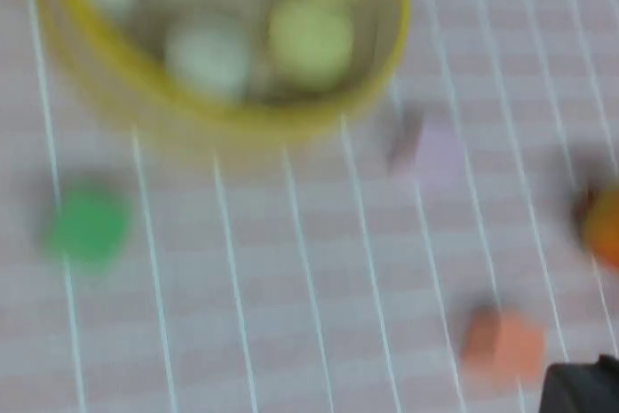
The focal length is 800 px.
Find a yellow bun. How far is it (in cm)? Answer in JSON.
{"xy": [312, 27], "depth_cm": 48.6}
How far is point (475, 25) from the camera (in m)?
0.61
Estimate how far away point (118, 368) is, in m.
0.44
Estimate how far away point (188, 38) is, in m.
0.46
